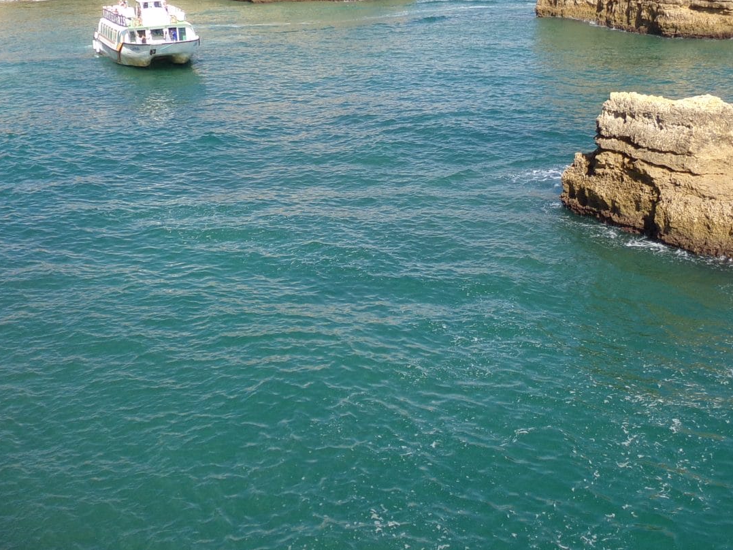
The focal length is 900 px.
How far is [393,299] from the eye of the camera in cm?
3102

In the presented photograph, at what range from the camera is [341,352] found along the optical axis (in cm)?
2767

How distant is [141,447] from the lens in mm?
23420

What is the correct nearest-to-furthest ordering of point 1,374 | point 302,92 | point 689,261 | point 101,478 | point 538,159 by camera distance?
point 101,478 < point 1,374 < point 689,261 < point 538,159 < point 302,92

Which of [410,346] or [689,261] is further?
[689,261]

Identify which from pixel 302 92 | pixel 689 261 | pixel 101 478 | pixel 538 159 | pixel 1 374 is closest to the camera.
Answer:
pixel 101 478

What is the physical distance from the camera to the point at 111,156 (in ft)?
148

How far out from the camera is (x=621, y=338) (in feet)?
94.5

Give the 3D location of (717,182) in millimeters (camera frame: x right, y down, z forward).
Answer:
(13017, -3431, 33870)

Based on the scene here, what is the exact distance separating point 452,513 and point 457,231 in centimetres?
1689

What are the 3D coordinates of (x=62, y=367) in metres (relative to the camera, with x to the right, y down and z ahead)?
(-9.08, 2.75, 26.81)

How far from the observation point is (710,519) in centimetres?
2116

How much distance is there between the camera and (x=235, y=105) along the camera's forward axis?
54476 millimetres

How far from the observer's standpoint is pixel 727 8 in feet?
219

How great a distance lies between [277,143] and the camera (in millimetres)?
47053

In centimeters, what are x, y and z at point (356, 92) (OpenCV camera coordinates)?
(-65, -1146, 5657)

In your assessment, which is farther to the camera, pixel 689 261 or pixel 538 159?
pixel 538 159

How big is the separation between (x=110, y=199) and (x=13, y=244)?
18.8 feet

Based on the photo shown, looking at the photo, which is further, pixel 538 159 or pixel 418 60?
pixel 418 60

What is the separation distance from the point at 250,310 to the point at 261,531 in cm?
1076

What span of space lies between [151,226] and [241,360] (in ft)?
38.3

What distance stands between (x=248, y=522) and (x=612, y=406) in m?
10.7

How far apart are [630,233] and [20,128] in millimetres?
33172
